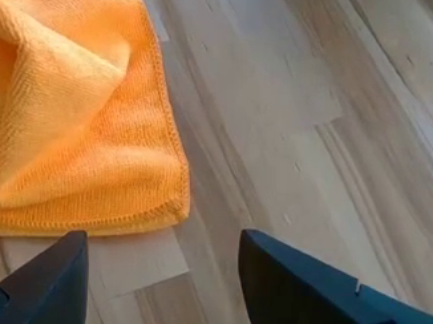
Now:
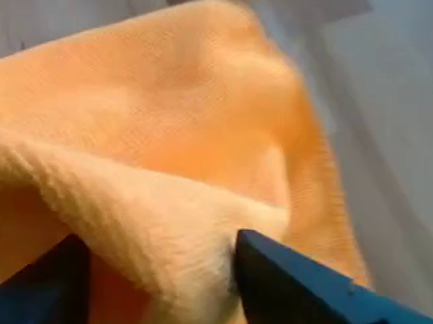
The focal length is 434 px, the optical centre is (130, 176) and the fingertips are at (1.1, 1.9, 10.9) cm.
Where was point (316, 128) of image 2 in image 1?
[151, 34]
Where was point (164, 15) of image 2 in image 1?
out of view
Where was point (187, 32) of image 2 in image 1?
out of view
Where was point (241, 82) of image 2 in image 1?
out of view
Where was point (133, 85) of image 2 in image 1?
out of view
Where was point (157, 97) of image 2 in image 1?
[49, 2]
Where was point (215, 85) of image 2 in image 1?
out of view
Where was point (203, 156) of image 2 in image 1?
[73, 35]
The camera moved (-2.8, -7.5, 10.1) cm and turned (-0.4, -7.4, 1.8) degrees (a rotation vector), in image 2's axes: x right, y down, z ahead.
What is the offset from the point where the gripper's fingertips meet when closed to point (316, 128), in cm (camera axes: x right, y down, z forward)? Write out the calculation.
Match in image 1: (151, 34)
Lens distortion: small
Without the rotation = (151, 34) rotated by (0.4, 7.4, -1.8) degrees = (203, 27)
Shift in x = 203 − 316 = -113 px
Pixels from centre = 203 − 130 = 73 px
Depth = (focal length × move right − pixels from centre × move ahead) ÷ shift = (434 × (-2.8) − 73 × 10.1) ÷ (-113) = (-1215.2 − 737.3) ÷ (-113) = -1952.5 ÷ (-113) = 17.3 cm
Right of the camera = (x − centre x) × depth ÷ focal length = (316 − 130) × 17.3 ÷ 434 = 7.4 cm
Down from the camera = (y − centre y) × depth ÷ focal length = (128 − 176) × 17.3 ÷ 434 = -1.9 cm
From the fingertips = (right, down, depth) − fingertips = (7.4, -1.9, 17.3) − (1.1, 1.9, 10.9) = (6.3, -3.8, 6.4) cm
Between the fingers? no
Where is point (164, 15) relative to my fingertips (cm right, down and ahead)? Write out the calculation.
Match in image 1: out of view, so can't triangulate
Estimated depth ≈ 17.3 cm
Right of the camera = (x − centre x) × depth ÷ focal length = (164 − 130) × 17.3 ÷ 434 = 1.4 cm
Down from the camera = (y − centre y) × depth ÷ focal length = (15 − 176) × 17.3 ÷ 434 = -6.4 cm
From the fingertips = (right, down, depth) − fingertips = (1.4, -6.4, 17.3) − (1.1, 1.9, 10.9) = (0.3, -8.3, 6.4) cm
Between the fingers? no
